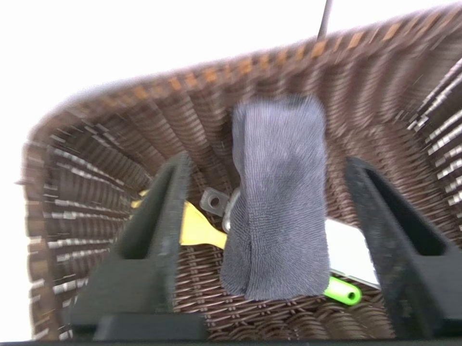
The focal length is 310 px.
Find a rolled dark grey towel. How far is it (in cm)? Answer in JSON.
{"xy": [278, 202], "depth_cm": 21.0}
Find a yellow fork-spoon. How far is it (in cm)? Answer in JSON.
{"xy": [197, 230], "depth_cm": 23.8}
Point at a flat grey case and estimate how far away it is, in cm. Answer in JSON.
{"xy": [351, 250], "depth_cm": 23.5}
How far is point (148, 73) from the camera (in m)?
0.189
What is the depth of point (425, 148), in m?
0.255
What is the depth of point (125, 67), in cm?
18.0
